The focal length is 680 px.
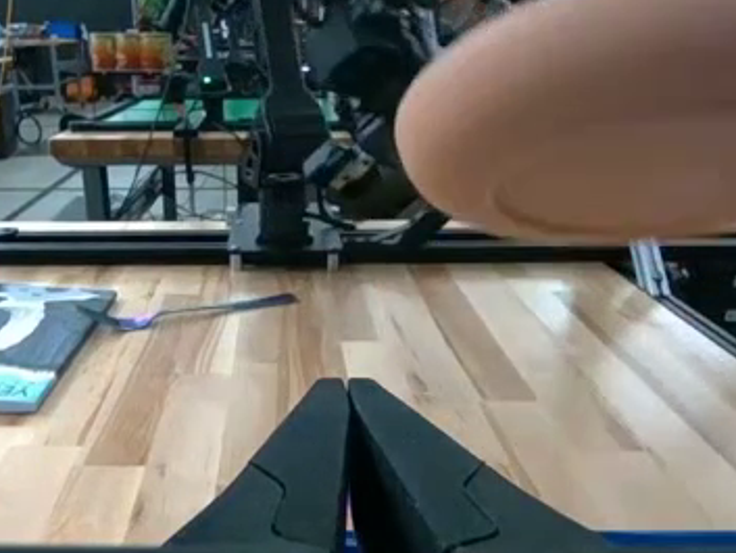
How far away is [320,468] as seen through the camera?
7.2 cm

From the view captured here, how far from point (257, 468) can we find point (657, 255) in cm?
72.6

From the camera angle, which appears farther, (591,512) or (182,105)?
(182,105)

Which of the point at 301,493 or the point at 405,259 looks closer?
the point at 301,493

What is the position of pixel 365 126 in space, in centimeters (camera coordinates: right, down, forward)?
(-0.3, -10.6, 48.3)

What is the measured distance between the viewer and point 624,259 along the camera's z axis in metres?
0.79

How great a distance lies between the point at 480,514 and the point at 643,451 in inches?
16.66

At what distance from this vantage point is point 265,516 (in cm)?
6.1

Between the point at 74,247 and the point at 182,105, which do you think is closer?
the point at 74,247

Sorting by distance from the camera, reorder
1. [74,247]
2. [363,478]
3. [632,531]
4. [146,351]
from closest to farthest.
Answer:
[363,478], [632,531], [146,351], [74,247]

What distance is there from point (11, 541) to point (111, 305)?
1.053 ft

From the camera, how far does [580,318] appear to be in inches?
25.67

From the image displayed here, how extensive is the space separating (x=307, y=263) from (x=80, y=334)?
278 millimetres

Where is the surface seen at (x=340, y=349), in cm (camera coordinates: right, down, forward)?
(-2.4, 6.1, 56.5)

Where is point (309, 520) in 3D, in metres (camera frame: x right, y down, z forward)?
(-0.005, 0.022, 0.061)

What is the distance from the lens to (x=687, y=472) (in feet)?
1.40

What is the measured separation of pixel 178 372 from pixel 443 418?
20.3cm

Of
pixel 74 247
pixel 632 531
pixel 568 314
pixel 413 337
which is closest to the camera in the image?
pixel 632 531

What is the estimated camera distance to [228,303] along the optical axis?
2.130 feet

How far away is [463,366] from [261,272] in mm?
277

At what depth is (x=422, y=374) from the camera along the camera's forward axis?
1.732 feet

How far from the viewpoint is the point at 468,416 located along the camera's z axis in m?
0.47

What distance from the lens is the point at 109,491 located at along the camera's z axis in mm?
372
